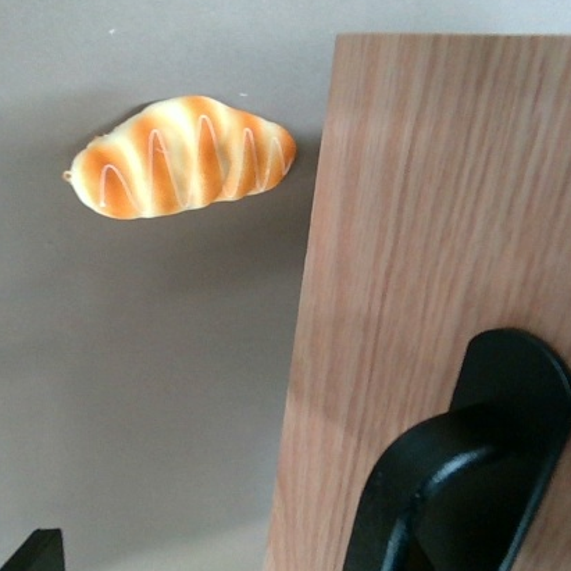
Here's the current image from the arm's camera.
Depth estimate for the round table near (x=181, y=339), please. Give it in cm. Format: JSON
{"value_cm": null}
10 cm wide hole, the toy croissant near (x=178, y=154) pass or not
Format: JSON
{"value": true}
